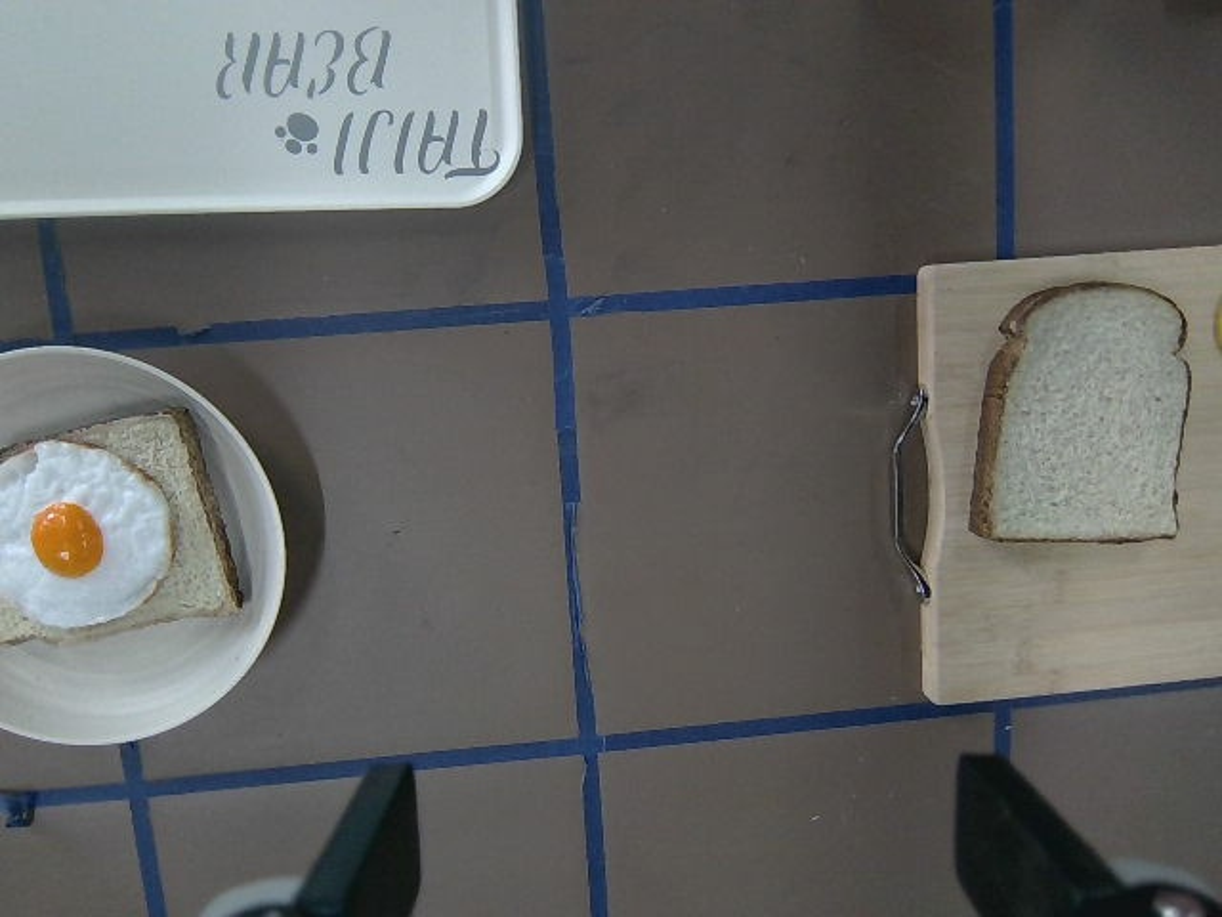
Planning a pinch grasp on the bread at (x=1083, y=409): how wide is it? In inches, please. Answer in JSON.

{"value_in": 4.2}

Estimate the distance from the camera to the plate at (x=128, y=686). In inches, please. Answer in JSON.

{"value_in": 18.0}

What is the direct line distance between the bread at (x=1083, y=409) and the plate at (x=128, y=686)? In inches, please. Answer in JSON.

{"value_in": 20.2}

